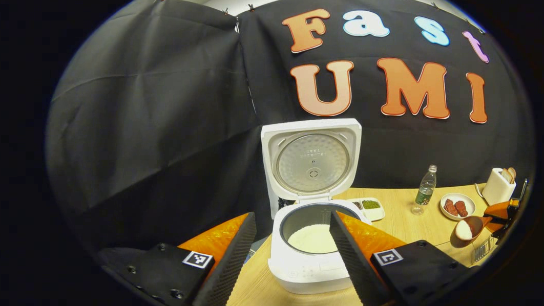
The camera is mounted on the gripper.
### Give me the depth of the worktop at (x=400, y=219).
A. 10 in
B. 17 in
B

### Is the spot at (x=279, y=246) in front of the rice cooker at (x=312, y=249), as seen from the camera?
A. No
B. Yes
B

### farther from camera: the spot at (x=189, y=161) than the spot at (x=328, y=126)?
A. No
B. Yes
B

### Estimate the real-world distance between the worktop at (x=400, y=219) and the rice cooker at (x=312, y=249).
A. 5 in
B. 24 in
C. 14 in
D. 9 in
C

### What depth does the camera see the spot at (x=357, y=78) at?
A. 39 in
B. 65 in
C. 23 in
C

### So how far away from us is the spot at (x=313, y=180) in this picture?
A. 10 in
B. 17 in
B

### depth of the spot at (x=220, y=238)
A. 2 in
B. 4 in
B

